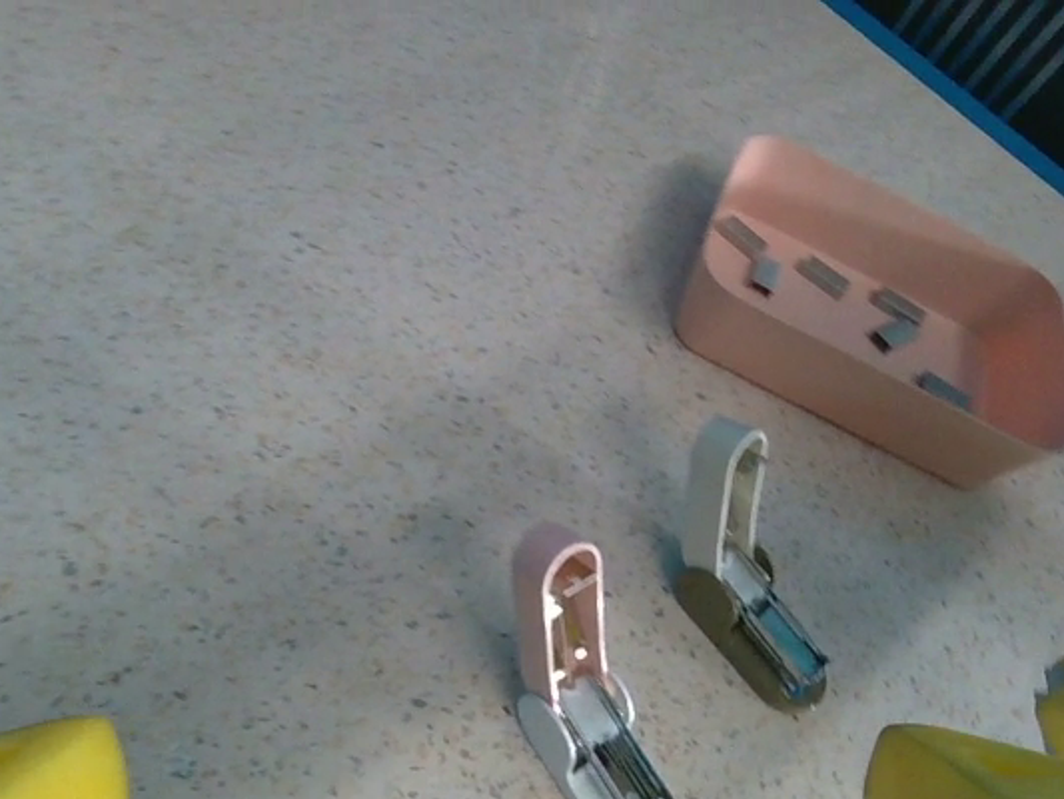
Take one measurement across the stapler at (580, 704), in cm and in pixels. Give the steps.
True size ~ 3.4 cm
Edge pixels: (522, 723), (625, 690)
Size in pixels = sqrt((625 - 522)**2 + (723 - 690)**2) = 108 px
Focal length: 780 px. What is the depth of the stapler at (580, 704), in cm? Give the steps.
Depth = focal length * true size / size in pixels = 780 * 3.4 / 108 = 24.6 cm
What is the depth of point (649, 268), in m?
0.385
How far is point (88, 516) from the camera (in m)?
0.253
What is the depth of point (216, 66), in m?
0.380
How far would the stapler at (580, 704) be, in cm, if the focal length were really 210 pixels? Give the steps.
Depth = focal length * true size / size in pixels = 210 * 3.4 / 108 = 6.6 cm
